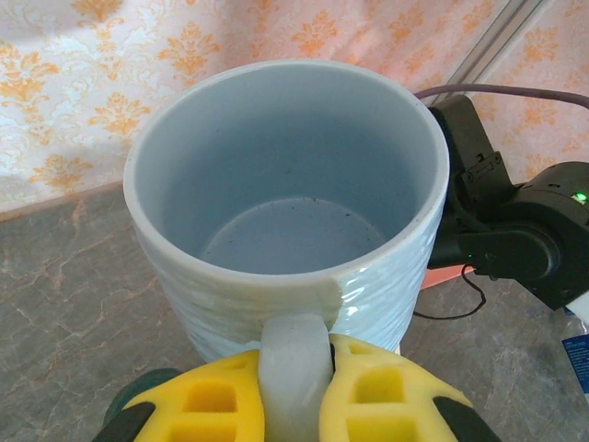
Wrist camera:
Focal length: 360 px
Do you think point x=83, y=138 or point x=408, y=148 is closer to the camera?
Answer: Pretty sure it's point x=408, y=148.
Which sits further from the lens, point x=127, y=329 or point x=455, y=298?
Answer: Point x=455, y=298, I'd say.
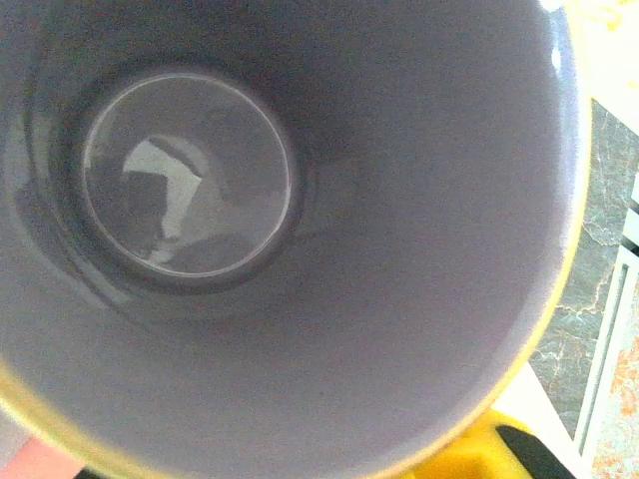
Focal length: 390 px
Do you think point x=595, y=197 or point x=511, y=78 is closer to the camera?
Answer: Pretty sure it's point x=511, y=78.
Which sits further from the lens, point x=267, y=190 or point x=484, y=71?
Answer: Point x=267, y=190, I'd say.
